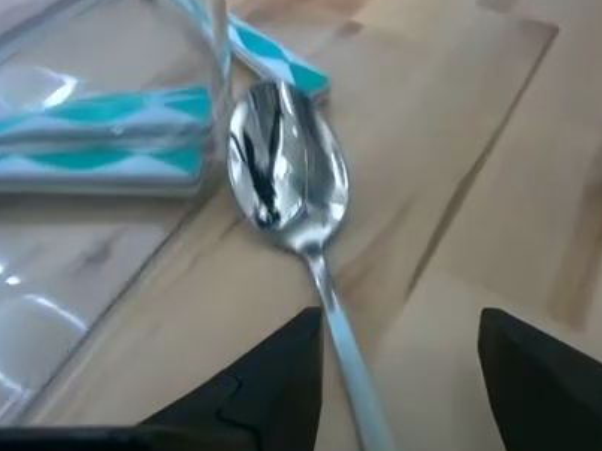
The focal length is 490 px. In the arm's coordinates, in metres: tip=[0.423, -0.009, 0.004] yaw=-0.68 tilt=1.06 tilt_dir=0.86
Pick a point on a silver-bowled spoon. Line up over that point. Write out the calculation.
Silver-bowled spoon: at (284, 159)
Going straight down, the gripper lands at: (398, 354)
Error right in the image ≈ -0.033 m
Error up in the image ≈ 0.055 m
Image right, in the arm's axes = (cos(yaw), sin(yaw)) = (cos(-0.68), sin(-0.68)) = (0.778, -0.629)
Image up, in the arm's axes = (-sin(yaw), cos(yaw)) = (0.629, 0.778)
Move = error right * image right + error up * image up = -0.033 * (0.778, -0.629) + 0.055 * (0.629, 0.778) = (0.009, 0.064) m
Target = tip + move = (0.423, -0.009) + (0.009, 0.064) = (0.432, 0.055) m
Distance to move = sqrt(0.009^2 + 0.064^2) = 0.065 m
Lined up to begin with (within 0.02 m)? 0.065 >= 0.02, so no
